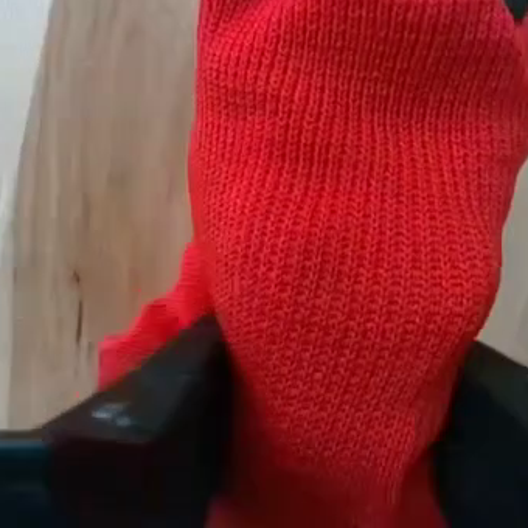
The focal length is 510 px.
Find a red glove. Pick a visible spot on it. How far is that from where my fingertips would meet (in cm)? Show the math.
Where the fingertips would meet: pixel (315, 340), depth: about 11.0 cm
Red glove: pixel (367, 202), depth: about 6.6 cm
Forward = object depth - fingertip depth = 6.6 - 11.0 = -4.4 cm
Right of the fingertips: about 0.3 cm
Down from the fingertips: about -2.6 cm
Straight-line distance = sqrt(forward^2 + right^2 + down^2) = sqrt((-4.4)^2 + 0.3^2 + (-2.6)^2) = 5.1 cm
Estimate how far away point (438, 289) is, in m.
0.066
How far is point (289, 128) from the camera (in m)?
0.066
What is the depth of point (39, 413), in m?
0.124
